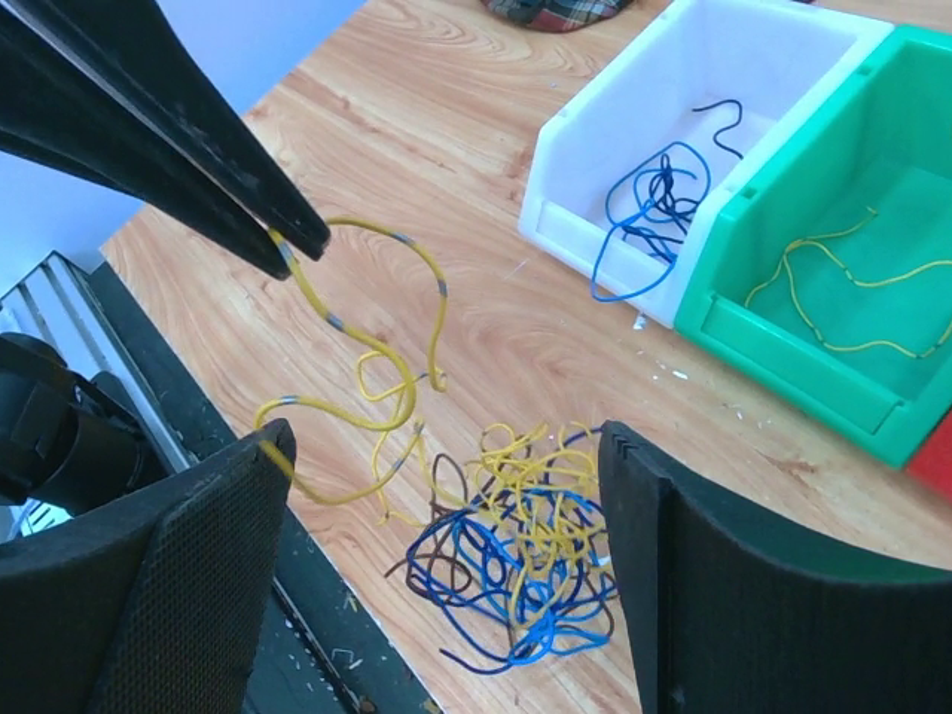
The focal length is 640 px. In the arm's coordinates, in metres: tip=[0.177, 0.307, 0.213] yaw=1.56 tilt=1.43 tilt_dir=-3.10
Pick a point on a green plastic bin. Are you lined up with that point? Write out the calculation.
Green plastic bin: at (870, 156)
Going straight down, the gripper lands at: (599, 601)
Offset right in the image ≈ 0.181 m
Offset up in the image ≈ 0.225 m
Image right, in the arm's axes = (cos(yaw), sin(yaw)) = (cos(1.56), sin(1.56)) = (0.011, 1.000)
Image up, in the arm's axes = (-sin(yaw), cos(yaw)) = (-1.000, 0.011)
Move = offset right * image right + offset up * image up = 0.181 * (0.011, 1.000) + 0.225 * (-1.000, 0.011) = (-0.223, 0.183) m
Goal = tip + move = (0.177, 0.307) + (-0.223, 0.183) = (-0.046, 0.490) m
Distance to move = sqrt((-0.223)^2 + 0.183^2) = 0.288 m
Lined up (within 0.02 m)? 0.288 >= 0.02, so no
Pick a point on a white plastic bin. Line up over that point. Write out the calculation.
White plastic bin: at (765, 52)
Going straight down, the gripper lands at: (599, 601)
Offset right in the image ≈ 0.138 m
Offset up in the image ≈ 0.289 m
Image right, in the arm's axes = (cos(yaw), sin(yaw)) = (cos(1.56), sin(1.56)) = (0.011, 1.000)
Image up, in the arm's axes = (-sin(yaw), cos(yaw)) = (-1.000, 0.011)
Move = offset right * image right + offset up * image up = 0.138 * (0.011, 1.000) + 0.289 * (-1.000, 0.011) = (-0.287, 0.141) m
Goal = tip + move = (0.177, 0.307) + (-0.287, 0.141) = (-0.110, 0.448) m
Distance to move = sqrt((-0.287)^2 + 0.141^2) = 0.320 m
Already lined up (within 0.02 m)? 0.320 >= 0.02, so no
